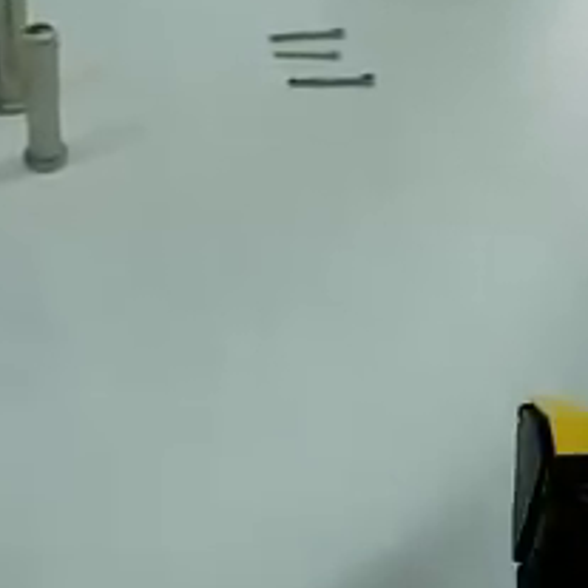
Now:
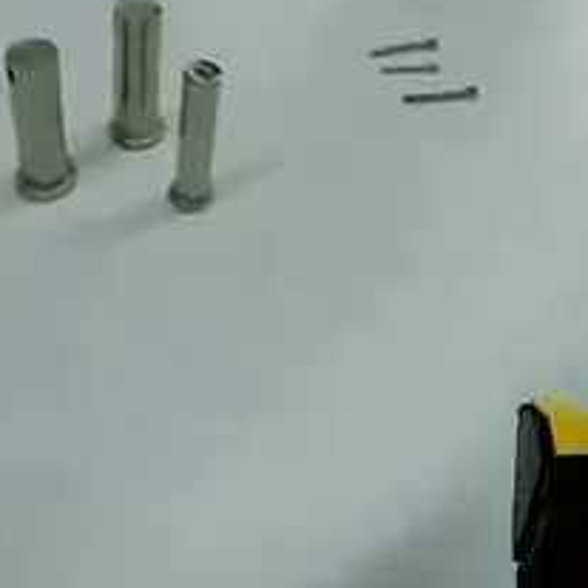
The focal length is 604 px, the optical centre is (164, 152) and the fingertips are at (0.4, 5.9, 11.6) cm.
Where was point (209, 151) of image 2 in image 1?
[55, 112]
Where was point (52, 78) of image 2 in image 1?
out of view
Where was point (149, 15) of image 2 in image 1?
out of view
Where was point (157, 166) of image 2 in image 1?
[19, 128]
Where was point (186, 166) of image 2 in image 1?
[35, 126]
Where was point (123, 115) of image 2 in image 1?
out of view
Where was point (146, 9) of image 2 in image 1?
out of view
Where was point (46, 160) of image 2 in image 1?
out of view
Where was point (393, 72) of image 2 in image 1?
[288, 57]
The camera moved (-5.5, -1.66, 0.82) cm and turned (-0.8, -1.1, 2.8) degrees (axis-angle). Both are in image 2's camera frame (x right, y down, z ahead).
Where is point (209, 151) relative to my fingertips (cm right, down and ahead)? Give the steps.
Match in image 1: (55, 112)
Lens distortion: small
Without the rotation = (55, 112) rotated by (0.8, 1.1, -2.8) degrees = (65, 109)
Shift in x = 65 - 209 = -144 px
Pixels from centre = 65 - 164 = -99 px
Depth = (focal length · move right - pixels from centre · move ahead) / shift = (604 · (-5.5) - (-99) · 0.82) / (-144) = (-3322 - (-81.18)) / (-144) = -3240.82 / (-144) = 22.5 cm
Right of the camera = (x - centre x) · depth / focal length = (209 - 164) · 22.5 / 604 = 1.7 cm
Down from the camera = (y - centre y) · depth / focal length = (151 - 152) · 22.5 / 604 = 0.0 cm
From the fingertips = (right, down, depth) - fingertips = (1.7, 0.0, 22.5) - (0.4, 5.9, 11.6) = (1.3, -5.9, 10.9) cm
Between the fingers? no
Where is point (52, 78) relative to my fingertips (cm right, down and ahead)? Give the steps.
Match in image 1: out of view, so can't triangulate
Depth ≈ 21.3 cm
Right of the camera = (x - centre x) · depth / focal length = (52 - 164) · 21.3 / 604 = -3.9 cm
Down from the camera = (y - centre y) · depth / focal length = (78 - 152) · 21.3 / 604 = -2.6 cm
From the fingertips = (right, down, depth) - fingertips = (-3.9, -2.6, 21.3) - (0.4, 5.9, 11.6) = (-4.3, -8.5, 9.7) cm
Between the fingers? no
